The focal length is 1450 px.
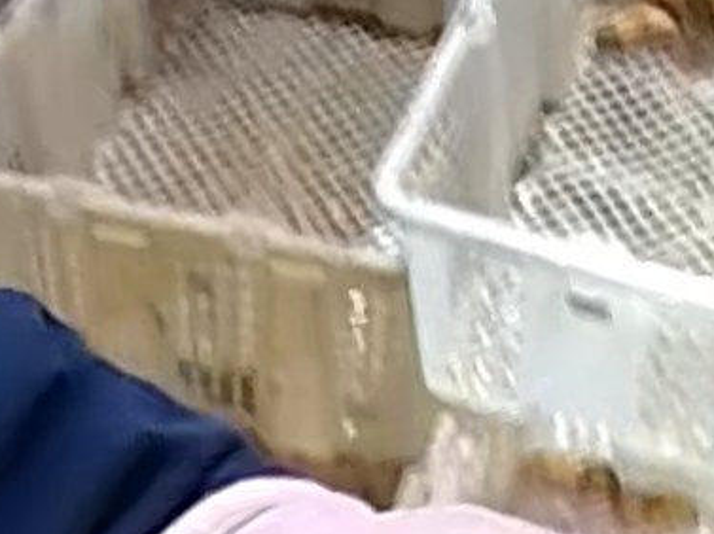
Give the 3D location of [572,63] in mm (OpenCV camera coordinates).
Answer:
(152, -143, 1010)

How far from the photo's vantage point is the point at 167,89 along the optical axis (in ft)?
4.119

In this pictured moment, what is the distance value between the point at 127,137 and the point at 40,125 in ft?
0.236

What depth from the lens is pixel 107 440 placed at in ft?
0.924

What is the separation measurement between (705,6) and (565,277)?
0.384 metres

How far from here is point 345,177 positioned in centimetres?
117.2

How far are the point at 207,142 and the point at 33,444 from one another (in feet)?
3.072

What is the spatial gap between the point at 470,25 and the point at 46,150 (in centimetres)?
52.2

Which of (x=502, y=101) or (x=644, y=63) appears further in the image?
(x=644, y=63)

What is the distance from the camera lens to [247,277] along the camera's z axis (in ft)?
3.027

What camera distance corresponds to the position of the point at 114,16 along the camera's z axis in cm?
127.1

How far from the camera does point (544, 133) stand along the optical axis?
0.982m

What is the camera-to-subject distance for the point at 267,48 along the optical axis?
129.1 cm

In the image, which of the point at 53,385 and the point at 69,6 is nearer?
the point at 53,385

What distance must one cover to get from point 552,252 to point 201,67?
62.8 centimetres

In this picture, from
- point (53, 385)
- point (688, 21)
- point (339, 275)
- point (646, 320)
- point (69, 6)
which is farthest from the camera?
point (69, 6)

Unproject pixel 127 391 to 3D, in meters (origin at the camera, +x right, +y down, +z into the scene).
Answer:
(-0.046, 0.025, 0.294)

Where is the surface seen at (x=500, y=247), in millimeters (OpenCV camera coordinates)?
(70, -10, 701)

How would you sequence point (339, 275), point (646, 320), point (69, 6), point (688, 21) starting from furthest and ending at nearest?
point (69, 6), point (688, 21), point (339, 275), point (646, 320)

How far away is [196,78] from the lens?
125.4cm

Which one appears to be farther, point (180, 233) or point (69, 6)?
point (69, 6)

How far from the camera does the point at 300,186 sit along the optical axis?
117.5 cm

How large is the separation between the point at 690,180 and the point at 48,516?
0.746m
